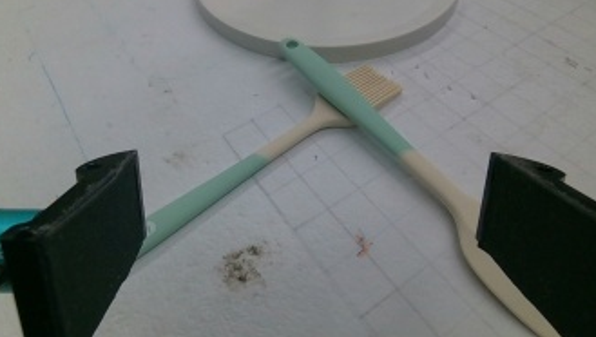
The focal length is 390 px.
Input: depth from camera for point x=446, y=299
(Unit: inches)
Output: 6.6 inches
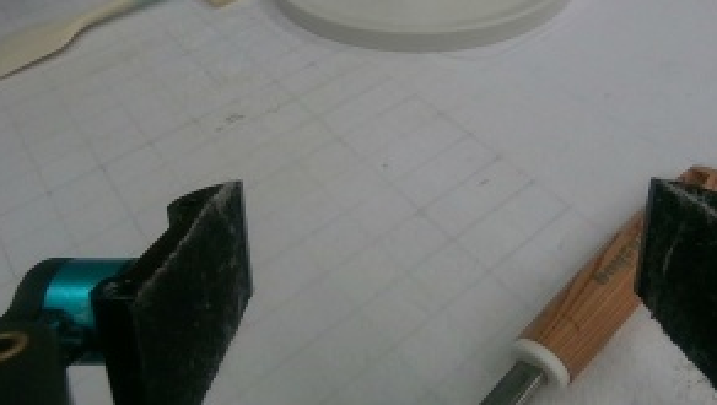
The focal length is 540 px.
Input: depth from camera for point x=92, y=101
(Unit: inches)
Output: 11.3 inches
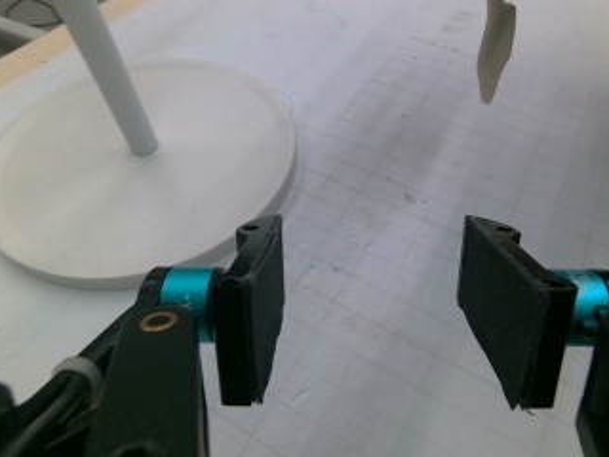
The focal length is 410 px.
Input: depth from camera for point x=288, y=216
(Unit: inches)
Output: 10.4 inches
